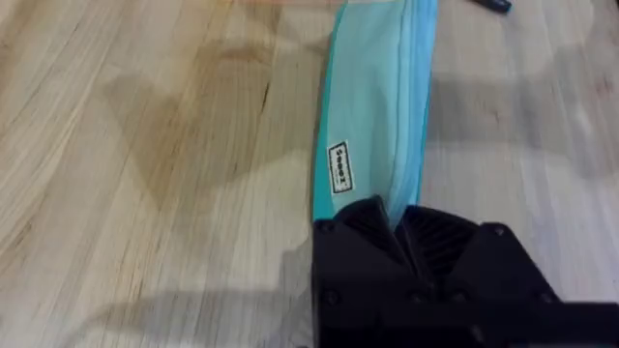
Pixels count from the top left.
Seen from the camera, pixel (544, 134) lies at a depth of 12.6 inches.
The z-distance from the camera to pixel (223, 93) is 11.7 inches.
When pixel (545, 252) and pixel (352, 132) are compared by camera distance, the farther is pixel (545, 252).
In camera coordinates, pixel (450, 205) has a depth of 11.1 inches.
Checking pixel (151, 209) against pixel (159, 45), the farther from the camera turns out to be pixel (159, 45).
